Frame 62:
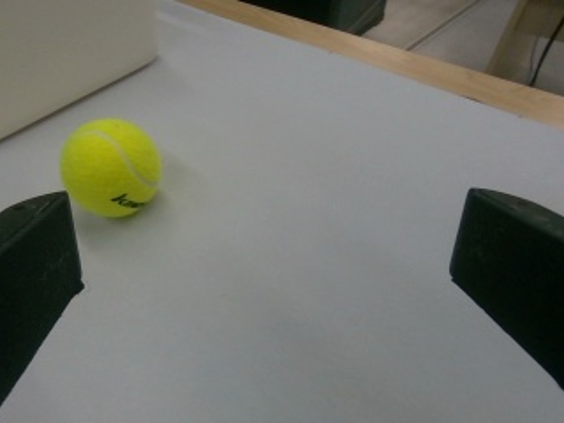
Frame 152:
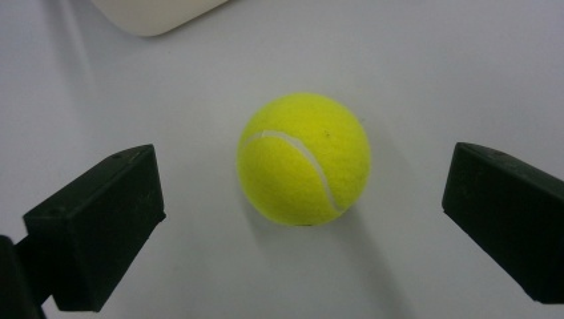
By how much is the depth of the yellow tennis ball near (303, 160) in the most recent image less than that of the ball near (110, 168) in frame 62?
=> 4.6 inches.
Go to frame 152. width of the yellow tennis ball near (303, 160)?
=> 2.4 inches.
